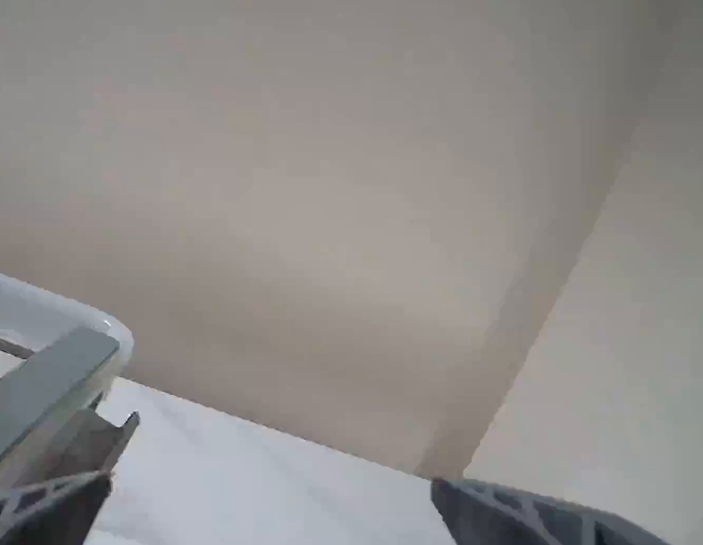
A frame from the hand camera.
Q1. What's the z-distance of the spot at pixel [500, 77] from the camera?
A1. approximately 103.3 cm

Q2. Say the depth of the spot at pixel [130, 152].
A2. approximately 93.9 cm

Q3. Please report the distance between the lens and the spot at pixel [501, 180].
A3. approximately 107.7 cm

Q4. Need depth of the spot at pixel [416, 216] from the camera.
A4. approximately 106.3 cm

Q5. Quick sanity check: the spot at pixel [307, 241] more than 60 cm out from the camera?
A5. yes

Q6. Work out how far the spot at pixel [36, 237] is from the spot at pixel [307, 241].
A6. approximately 54.2 cm

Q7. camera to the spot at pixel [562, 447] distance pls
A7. approximately 95.6 cm

